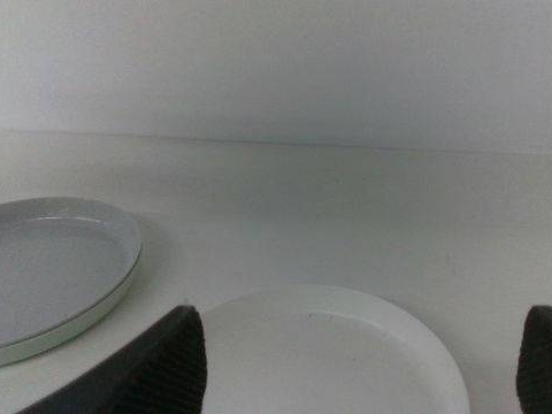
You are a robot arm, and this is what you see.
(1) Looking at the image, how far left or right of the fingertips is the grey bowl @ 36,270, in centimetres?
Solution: Estimate: 23.6cm to the left.
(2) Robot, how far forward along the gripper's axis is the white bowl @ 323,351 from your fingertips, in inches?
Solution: About 7.2in, forward only.
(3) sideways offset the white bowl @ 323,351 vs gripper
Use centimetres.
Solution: I'd say 1.3cm to the left.
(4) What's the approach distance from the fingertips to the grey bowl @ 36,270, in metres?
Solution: 0.258m ahead.
